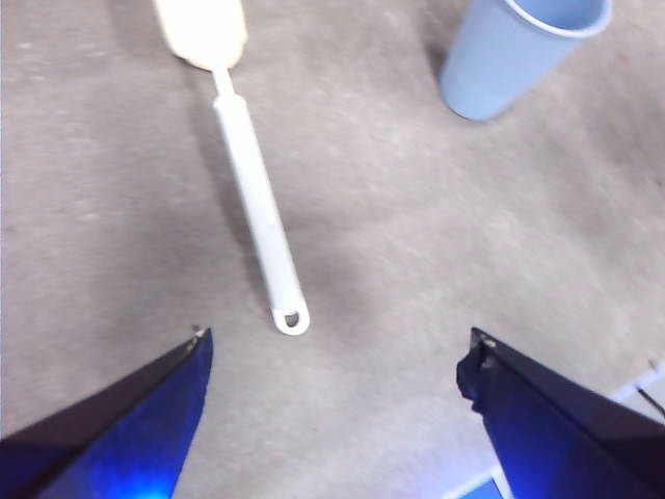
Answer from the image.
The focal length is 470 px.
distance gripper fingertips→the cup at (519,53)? 265 mm.
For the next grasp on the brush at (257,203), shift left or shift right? Left.
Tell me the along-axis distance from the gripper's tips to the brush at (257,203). 186 mm.
